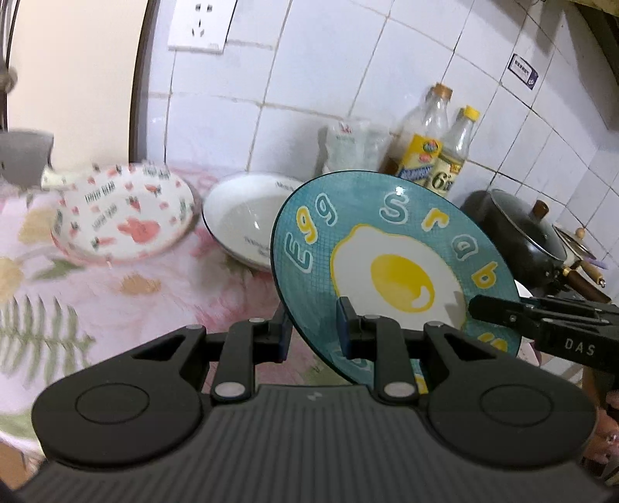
### Please tell me the depth of point <431, 449> as seen from the camera. Measure in meters.
0.041 m

### Measure the straight-line distance from the egg plate at <391, 267> to point <271, 326>. Measure in meters.
0.131 m

